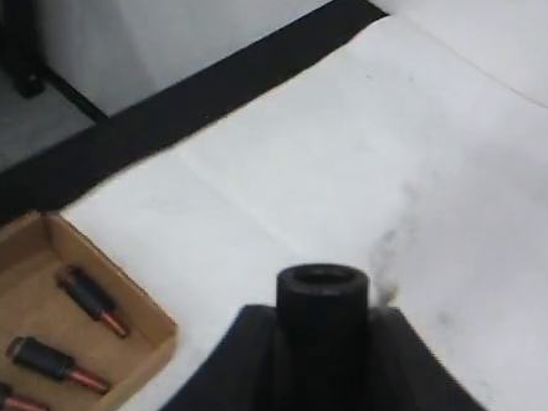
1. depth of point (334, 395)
0.108 meters
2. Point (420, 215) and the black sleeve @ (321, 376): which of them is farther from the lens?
Point (420, 215)
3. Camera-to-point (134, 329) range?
0.460 meters
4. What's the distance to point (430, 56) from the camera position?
0.731 meters
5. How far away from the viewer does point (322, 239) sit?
0.578 meters
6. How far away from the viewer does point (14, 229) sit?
0.485 meters
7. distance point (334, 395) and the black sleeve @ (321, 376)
0.004 meters
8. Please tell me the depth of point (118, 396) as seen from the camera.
0.426 meters
